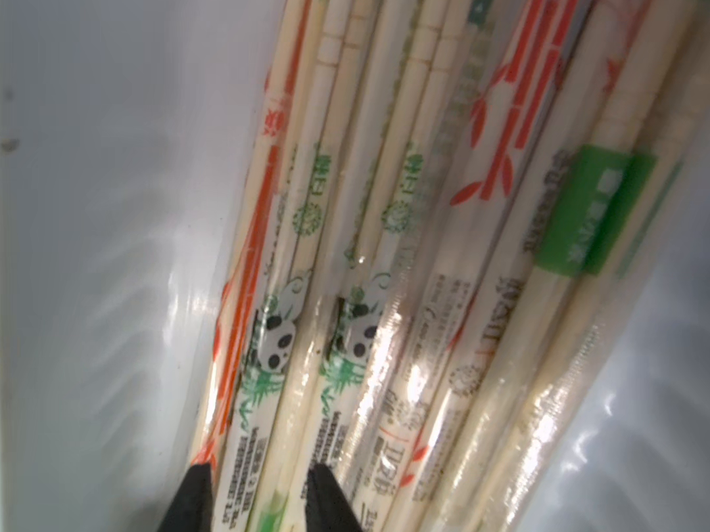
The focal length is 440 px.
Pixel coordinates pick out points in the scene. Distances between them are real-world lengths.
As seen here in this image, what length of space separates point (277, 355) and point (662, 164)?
9.1cm

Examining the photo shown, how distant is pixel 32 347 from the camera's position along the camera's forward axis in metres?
0.080

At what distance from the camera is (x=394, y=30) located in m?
0.096

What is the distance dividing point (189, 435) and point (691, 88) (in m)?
0.158

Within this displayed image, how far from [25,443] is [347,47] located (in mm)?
107

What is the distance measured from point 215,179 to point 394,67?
0.055 metres

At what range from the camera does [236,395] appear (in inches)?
4.67

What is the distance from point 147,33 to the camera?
8.7cm

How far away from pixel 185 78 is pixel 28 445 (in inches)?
3.54

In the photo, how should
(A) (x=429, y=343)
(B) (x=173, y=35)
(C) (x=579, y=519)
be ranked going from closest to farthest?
(B) (x=173, y=35), (A) (x=429, y=343), (C) (x=579, y=519)

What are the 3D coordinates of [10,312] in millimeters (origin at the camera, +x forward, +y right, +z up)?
(72, -65, -8)

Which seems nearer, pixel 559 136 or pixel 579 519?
pixel 559 136

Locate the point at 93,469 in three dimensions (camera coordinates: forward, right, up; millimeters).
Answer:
(115, -75, -55)

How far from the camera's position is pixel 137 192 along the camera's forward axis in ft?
0.333

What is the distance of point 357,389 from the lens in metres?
0.124

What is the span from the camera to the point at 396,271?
4.56 inches

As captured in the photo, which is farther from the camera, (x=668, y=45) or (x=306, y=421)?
(x=306, y=421)

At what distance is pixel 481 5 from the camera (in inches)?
3.99

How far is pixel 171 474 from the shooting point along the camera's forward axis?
157 mm

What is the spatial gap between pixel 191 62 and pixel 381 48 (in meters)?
0.047

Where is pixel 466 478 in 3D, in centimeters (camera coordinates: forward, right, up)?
(13.1, 2.8, -5.3)

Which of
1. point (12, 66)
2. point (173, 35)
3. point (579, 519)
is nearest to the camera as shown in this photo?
point (12, 66)

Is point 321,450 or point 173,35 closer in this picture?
point 173,35
